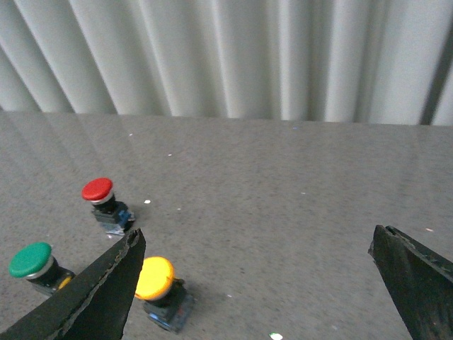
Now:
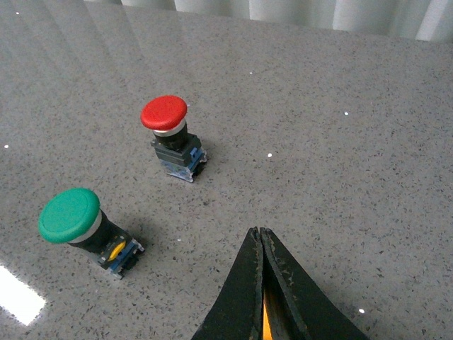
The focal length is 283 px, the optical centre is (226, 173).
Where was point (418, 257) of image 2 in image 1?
[266, 257]
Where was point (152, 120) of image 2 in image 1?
[89, 194]
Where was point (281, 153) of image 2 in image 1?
[186, 207]
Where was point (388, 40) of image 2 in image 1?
[263, 122]
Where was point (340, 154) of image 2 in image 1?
[225, 202]
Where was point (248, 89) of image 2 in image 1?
[167, 166]
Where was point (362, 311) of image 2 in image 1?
[230, 296]
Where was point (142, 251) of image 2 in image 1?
hidden
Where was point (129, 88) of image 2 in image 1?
[79, 175]
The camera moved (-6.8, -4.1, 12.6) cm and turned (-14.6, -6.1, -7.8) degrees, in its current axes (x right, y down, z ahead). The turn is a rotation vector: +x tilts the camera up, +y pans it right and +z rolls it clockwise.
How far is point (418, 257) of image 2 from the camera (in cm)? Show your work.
Same point in image 1: (266, 257)
Lens distortion: small
Without the rotation = (266, 257) rotated by (14.6, 6.1, 7.8) degrees = (288, 190)
Disparity in x = 288 - 418 = -130 px
Pixels from centre = 288 - 226 = 62 px
Depth = (focal length · move right - pixels from centre · move ahead) / disparity = (283 · (-6.8) - 62 · 12.6) / (-130) = (-1924.4 - 781.2) / (-130) = -2705.6 / (-130) = 20.8 cm
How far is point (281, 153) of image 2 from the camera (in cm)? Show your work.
Same point in image 1: (186, 207)
Lens distortion: small
Without the rotation = (186, 207) rotated by (14.6, 6.1, 7.8) degrees = (217, 131)
Disparity in x = 217 - 281 = -64 px
Pixels from centre = 217 - 226 = -9 px
Depth = (focal length · move right - pixels from centre · move ahead) / disparity = (283 · (-6.8) - (-9) · 12.6) / (-64) = (-1924.4 - (-113.4)) / (-64) = -1811 / (-64) = 28.3 cm
